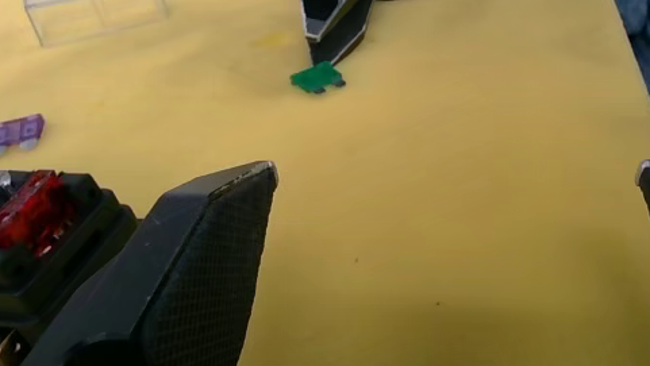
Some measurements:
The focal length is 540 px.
> i need the depth for the red fuse located at (33, 219)
Reply in plain English.
Depth: 11.2 cm.
> What is the depth value of the purple fuse located at (23, 131)? Reply in plain English.
That's 20.7 cm.
> Looking at the picture, what's the actual width of the red fuse located at (33, 219)? Reply in plain English.
Roughly 1.6 cm.
> I'd like the distance from the camera to the green fuse located at (318, 77). Reply in plain English.
Somewhere near 22.3 cm.
